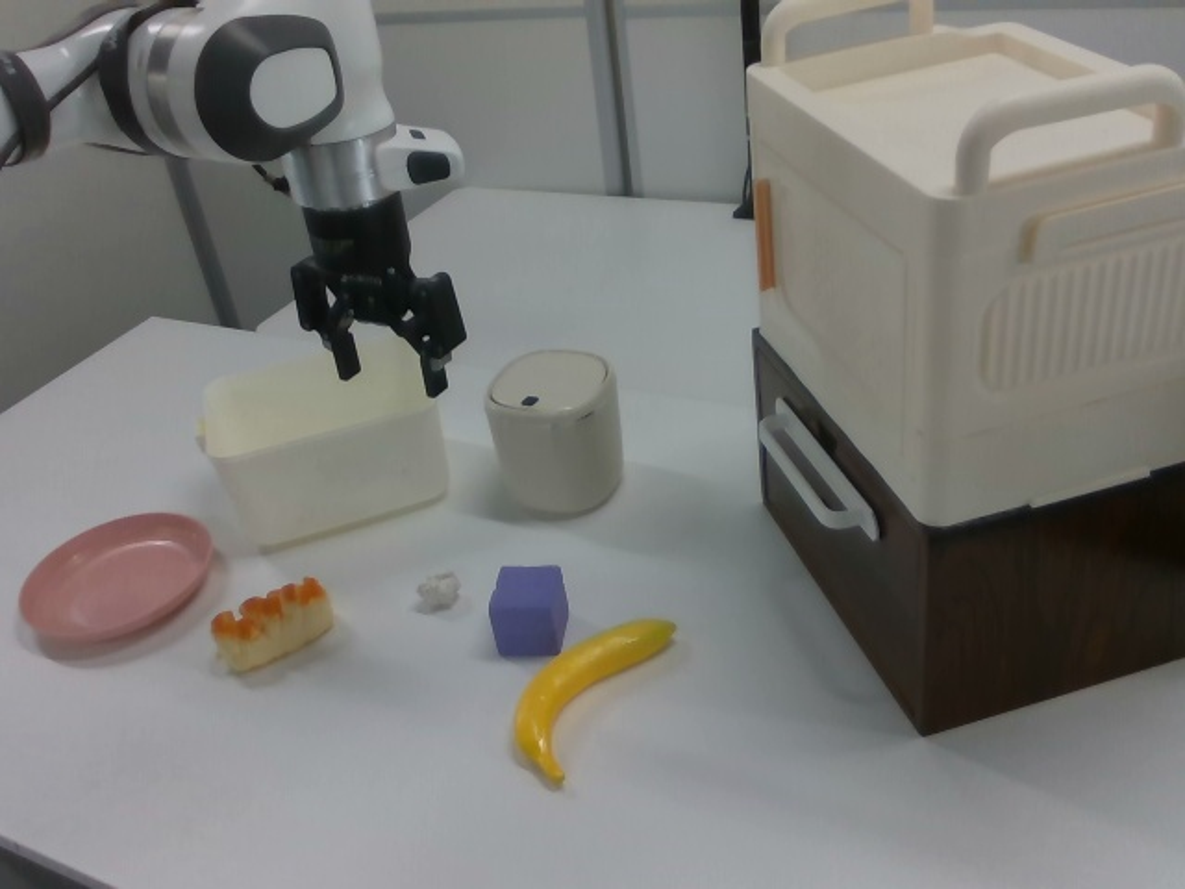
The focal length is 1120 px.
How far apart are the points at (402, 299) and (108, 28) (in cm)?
27.0
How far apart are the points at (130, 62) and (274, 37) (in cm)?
9.5
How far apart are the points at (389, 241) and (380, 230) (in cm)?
1.3
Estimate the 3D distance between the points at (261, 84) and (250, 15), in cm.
4.6
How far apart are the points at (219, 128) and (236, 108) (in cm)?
1.7
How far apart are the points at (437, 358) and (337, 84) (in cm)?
22.8
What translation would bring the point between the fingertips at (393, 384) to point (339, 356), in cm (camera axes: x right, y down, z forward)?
-4.5, -2.3, 0.1
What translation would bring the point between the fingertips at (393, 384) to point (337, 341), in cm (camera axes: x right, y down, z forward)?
-4.6, -3.5, -0.3
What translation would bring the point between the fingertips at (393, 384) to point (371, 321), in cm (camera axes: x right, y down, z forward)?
-1.0, -4.8, -4.2
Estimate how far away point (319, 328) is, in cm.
93.9
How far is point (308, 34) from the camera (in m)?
0.726
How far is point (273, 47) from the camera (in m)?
0.701
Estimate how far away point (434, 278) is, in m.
0.860
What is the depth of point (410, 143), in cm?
81.8
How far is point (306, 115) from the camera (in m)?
0.732
